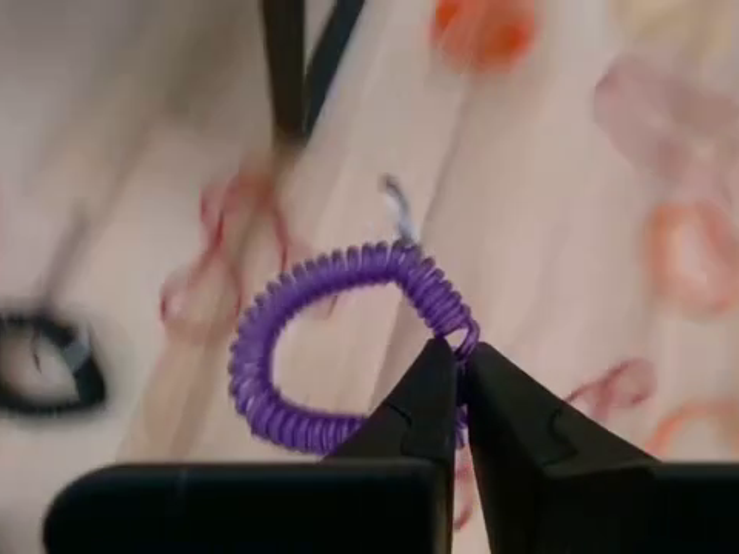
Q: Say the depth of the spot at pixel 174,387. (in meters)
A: 0.217 meters
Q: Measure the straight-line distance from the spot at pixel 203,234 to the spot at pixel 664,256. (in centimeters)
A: 24.3 centimeters
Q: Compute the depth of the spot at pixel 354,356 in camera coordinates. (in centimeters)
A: 23.0 centimeters
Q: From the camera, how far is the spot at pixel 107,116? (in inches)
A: 9.5 inches
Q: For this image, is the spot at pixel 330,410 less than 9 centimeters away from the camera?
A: nope
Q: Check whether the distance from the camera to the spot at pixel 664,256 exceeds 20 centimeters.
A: yep
